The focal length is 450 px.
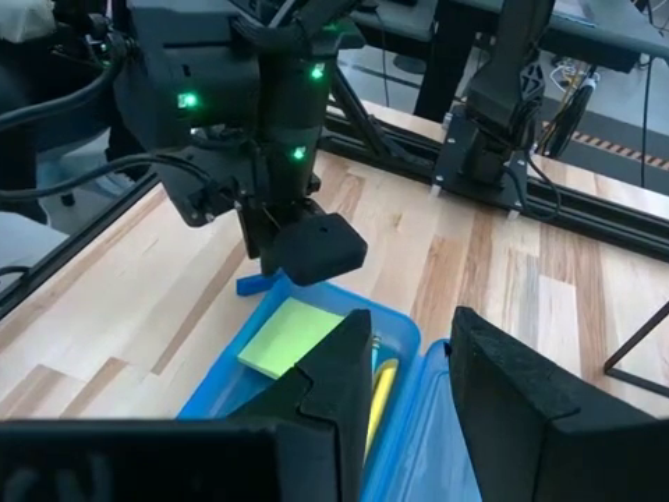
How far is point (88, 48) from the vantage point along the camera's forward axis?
26.54 inches

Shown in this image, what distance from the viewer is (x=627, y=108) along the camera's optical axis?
304.3 centimetres

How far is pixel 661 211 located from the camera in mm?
664

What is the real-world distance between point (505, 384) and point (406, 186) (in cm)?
57.8

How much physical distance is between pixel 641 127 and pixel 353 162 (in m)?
3.018

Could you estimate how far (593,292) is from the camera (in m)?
0.523

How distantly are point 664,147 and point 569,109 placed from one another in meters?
1.909

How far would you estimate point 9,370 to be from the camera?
0.360 meters

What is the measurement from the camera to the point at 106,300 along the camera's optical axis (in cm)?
41.8

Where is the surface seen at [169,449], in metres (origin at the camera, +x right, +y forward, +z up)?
(-0.012, 0.034, -0.015)

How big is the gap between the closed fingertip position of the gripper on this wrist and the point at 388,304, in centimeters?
36.1

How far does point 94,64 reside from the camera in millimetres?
698

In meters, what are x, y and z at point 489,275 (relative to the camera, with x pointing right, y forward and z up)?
(0.184, 0.519, -0.029)

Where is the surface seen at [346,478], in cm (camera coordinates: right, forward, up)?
(0.2, 7.0, -3.6)

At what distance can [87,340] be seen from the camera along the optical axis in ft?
1.269

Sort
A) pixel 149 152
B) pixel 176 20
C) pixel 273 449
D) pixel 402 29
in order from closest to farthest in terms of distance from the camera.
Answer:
pixel 273 449 < pixel 176 20 < pixel 149 152 < pixel 402 29

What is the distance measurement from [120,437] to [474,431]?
0.067 m

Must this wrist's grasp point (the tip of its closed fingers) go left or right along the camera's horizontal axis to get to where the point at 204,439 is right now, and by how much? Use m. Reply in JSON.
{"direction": "left", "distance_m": 0.028}

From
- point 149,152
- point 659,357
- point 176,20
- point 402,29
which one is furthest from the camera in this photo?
point 402,29

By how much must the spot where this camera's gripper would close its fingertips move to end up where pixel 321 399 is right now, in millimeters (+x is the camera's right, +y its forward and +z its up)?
(-20, -45, -2)

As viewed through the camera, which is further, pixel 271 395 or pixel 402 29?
pixel 402 29

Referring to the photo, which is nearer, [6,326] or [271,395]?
[271,395]

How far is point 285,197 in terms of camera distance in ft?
1.140

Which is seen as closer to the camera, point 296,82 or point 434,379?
point 296,82

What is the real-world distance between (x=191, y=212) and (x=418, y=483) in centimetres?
25.7

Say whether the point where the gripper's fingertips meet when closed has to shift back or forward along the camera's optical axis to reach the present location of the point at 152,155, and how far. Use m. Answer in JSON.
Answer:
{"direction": "forward", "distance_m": 0.172}

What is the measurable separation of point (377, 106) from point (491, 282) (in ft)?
1.374
